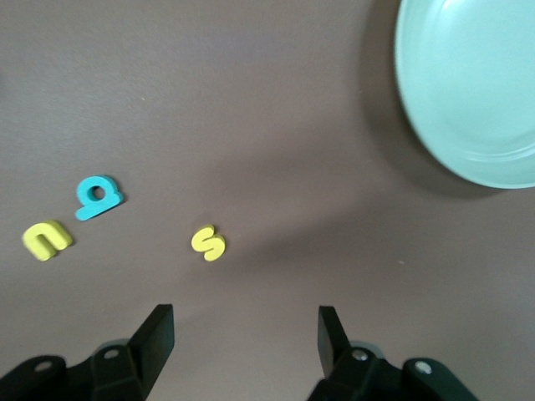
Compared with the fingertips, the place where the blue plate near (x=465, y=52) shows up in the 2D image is higher.
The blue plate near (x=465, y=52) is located 22.9 cm from the end effector's fingertips.
